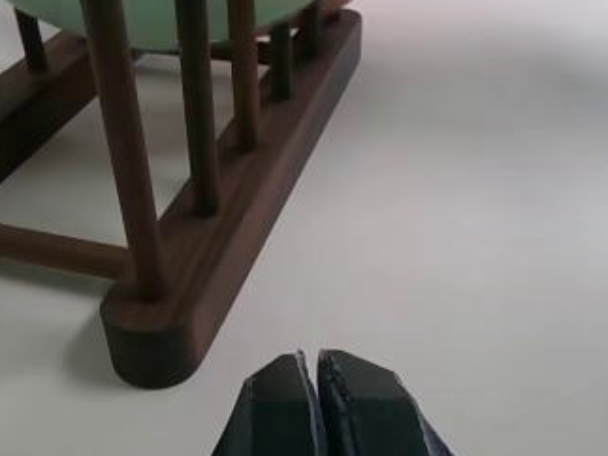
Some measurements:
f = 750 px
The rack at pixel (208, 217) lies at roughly 20.6 cm from the camera.
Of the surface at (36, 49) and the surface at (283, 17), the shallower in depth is the surface at (283, 17).
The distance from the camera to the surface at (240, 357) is 18.8 cm.
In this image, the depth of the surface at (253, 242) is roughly 21.5 cm.
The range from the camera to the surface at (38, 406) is 17.2 cm.
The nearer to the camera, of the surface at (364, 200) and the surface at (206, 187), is the surface at (206, 187).
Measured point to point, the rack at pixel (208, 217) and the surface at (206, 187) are 0.8 cm apart.
